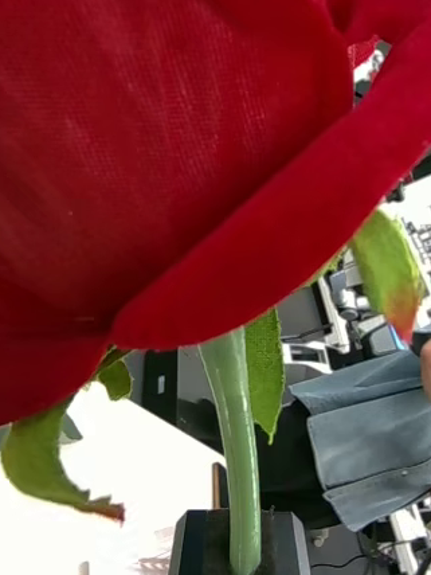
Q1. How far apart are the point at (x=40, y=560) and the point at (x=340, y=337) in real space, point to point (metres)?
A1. Roughly 2.585 m.

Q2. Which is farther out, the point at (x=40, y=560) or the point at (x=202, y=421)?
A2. The point at (x=202, y=421).

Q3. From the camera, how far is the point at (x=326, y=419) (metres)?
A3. Roughly 1.345 m.

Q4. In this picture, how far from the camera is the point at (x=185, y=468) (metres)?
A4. Roughly 0.899 m.

